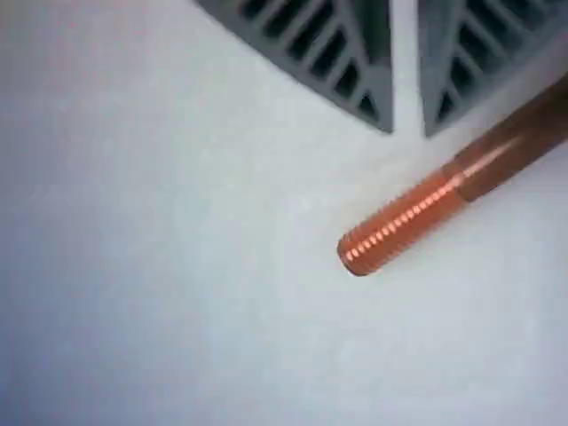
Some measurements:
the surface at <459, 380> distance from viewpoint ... 6.4 in.
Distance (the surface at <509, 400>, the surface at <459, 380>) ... 0.8 in.
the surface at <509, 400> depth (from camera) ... 6.3 in.
